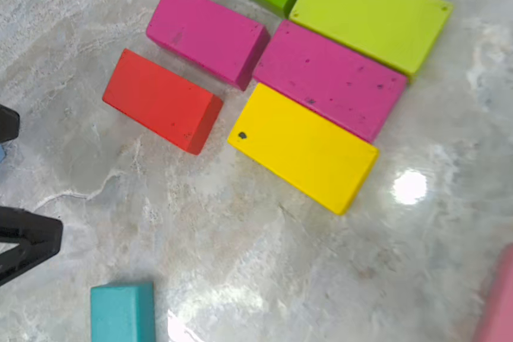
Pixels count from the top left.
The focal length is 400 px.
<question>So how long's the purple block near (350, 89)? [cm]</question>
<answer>6.0 cm</answer>
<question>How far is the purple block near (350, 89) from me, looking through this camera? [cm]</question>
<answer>16.8 cm</answer>
